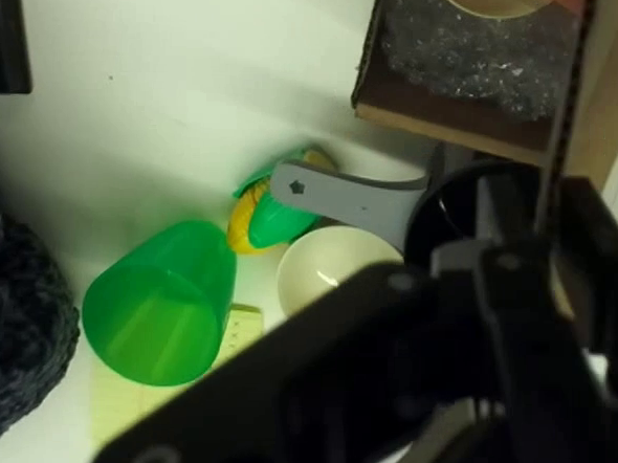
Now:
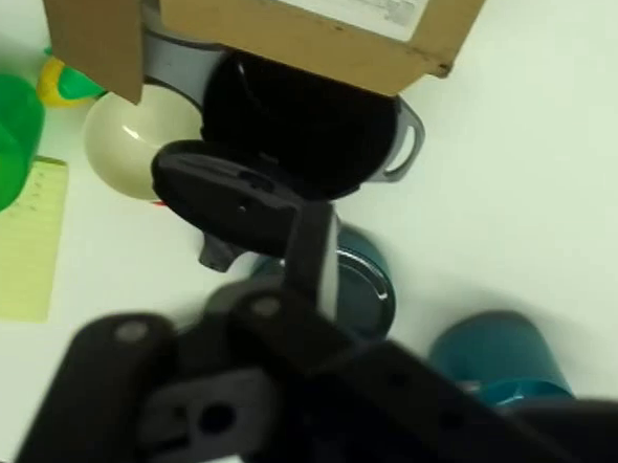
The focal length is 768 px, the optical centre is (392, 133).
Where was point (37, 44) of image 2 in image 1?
[226, 188]
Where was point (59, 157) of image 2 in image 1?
[253, 304]
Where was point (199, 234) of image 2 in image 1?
hidden
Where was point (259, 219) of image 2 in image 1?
hidden
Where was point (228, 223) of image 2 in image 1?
hidden
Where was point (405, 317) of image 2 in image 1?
out of view
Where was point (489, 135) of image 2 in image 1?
out of view
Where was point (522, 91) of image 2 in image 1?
out of view
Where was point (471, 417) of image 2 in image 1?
on the gripper
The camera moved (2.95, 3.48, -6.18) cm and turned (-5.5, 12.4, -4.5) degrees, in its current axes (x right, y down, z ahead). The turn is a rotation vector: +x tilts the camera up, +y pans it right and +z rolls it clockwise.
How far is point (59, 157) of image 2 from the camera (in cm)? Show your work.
Same point in image 1: (253, 304)
Lens distortion: small
With the camera's turn undone = (253, 304) rotated by (5.5, -12.4, 4.5) degrees = (64, 218)
Shift in y = 218 - 157 = 61 px
Pixels from centre = 218 - 133 = 85 px
Depth = (focal length · move down - pixels from centre · move ahead) / shift = (768 · 3.48 - 85 · (-6.18)) / 61 = (2672.64 - (-525.3)) / 61 = 3197.94 / 61 = 52.4 cm
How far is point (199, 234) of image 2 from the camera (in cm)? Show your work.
Same point in image 1: hidden, so can't triangulate
Estimated depth ≈ 57.0 cm
